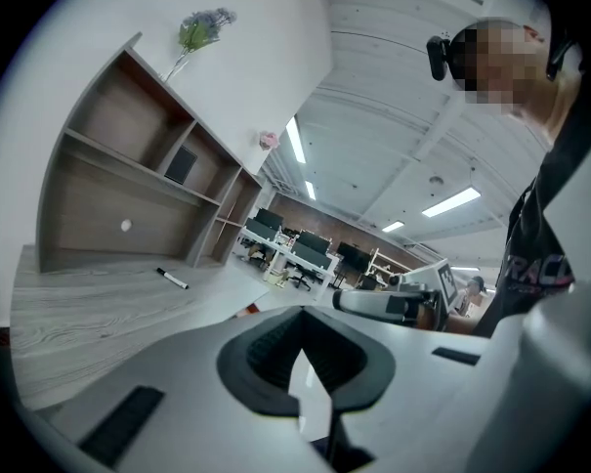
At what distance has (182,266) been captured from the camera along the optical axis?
53.4 centimetres

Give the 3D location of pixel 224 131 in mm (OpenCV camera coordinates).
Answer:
(-307, -450, 526)

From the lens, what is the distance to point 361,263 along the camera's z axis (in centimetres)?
442.3

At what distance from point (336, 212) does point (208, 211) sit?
4.43 meters

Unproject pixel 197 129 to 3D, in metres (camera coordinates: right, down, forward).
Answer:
(-0.320, -0.349, 0.373)

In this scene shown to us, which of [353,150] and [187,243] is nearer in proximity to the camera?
[187,243]

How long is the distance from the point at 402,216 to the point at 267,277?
350.1 centimetres

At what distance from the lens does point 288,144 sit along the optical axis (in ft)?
8.81

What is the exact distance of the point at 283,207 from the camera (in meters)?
4.90

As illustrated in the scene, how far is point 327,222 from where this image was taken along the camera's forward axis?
4.73m

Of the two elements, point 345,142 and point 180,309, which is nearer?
point 180,309

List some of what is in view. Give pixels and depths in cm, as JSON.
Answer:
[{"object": "marker", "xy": [173, 279], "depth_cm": 41.9}]

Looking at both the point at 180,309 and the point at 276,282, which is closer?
the point at 180,309

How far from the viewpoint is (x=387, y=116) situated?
47.72 inches

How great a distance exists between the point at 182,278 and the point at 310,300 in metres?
2.54

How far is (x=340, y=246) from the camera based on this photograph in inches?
180.78

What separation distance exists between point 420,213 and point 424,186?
1.09 meters

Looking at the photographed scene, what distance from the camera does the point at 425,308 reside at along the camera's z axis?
0.13 metres
